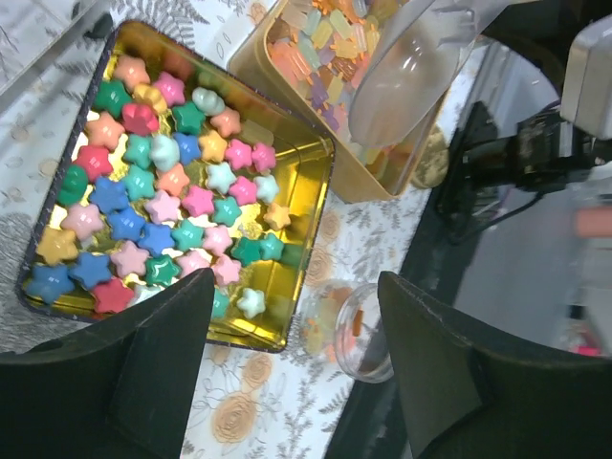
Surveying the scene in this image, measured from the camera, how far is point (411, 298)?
0.11m

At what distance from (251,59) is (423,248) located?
0.30m

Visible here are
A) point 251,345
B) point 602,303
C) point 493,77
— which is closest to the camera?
point 251,345

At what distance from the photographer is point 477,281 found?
53.3cm

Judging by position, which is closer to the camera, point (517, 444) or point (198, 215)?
point (517, 444)

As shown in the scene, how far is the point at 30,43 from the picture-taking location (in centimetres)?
22.6

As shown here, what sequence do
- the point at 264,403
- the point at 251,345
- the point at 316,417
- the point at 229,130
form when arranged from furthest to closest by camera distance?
the point at 316,417
the point at 264,403
the point at 229,130
the point at 251,345

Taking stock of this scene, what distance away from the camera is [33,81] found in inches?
8.90

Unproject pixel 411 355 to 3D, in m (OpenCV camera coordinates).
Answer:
(0.032, 0.035, 0.106)

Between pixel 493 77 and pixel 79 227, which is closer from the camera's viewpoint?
pixel 79 227

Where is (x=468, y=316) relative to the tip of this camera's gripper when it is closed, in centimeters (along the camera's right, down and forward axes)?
(4.5, 0.4, -5.3)

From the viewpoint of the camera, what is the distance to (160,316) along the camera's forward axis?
0.311 feet

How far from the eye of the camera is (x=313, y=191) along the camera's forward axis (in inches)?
11.88

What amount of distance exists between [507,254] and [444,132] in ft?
0.78

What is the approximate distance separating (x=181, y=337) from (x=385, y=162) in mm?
321

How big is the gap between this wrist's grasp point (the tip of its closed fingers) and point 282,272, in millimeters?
152

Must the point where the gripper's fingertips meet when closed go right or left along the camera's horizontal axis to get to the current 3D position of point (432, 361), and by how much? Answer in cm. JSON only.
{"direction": "right", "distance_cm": 3.4}

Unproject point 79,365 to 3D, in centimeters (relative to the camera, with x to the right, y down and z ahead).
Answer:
(-3.6, 2.2, 6.0)

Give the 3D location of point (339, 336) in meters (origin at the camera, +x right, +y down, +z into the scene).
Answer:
(0.039, 0.097, 0.354)

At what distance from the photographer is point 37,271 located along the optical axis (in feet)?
0.69

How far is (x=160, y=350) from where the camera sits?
0.310 ft

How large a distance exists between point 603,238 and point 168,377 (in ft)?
3.09

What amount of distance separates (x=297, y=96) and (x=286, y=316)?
162 millimetres

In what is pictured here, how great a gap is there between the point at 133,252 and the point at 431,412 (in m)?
0.21

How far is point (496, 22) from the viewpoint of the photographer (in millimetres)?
247

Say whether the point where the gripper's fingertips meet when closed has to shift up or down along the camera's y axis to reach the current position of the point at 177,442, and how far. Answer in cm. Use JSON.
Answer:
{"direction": "down", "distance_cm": 4.4}

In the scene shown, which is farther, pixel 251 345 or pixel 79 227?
pixel 251 345
